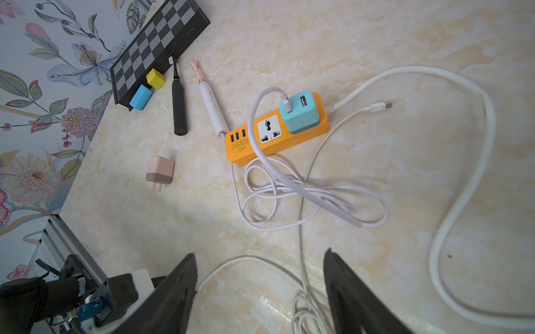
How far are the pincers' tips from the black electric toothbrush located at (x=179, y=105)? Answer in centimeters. 38.7 cm
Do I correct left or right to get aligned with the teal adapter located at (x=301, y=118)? right
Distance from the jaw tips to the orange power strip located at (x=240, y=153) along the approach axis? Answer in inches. 7.8 in
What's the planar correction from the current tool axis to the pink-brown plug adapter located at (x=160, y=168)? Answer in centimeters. 19.6 cm to the left, 8.6 cm down
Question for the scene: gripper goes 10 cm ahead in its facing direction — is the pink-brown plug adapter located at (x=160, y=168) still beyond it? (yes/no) yes
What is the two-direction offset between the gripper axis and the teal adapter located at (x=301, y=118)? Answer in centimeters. 4.5 cm to the right, 3.1 cm up
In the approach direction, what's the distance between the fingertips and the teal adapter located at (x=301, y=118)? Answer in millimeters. 153 mm
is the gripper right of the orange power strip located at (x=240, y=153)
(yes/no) yes
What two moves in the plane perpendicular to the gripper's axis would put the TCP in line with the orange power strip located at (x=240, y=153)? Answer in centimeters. 3.4 cm to the left, 3.2 cm down
